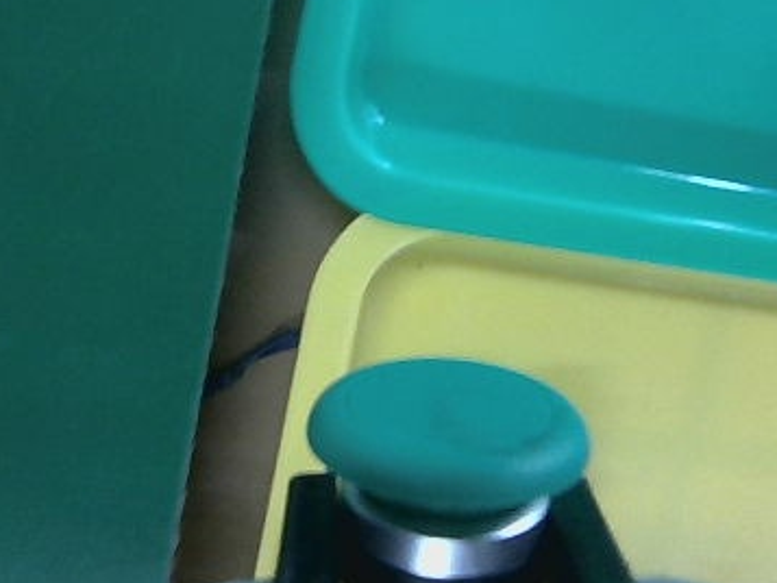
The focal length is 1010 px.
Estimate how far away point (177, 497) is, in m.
0.236
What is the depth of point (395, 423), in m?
0.144
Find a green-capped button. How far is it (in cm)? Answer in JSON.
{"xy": [442, 436], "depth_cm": 14.1}
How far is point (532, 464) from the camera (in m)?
0.135
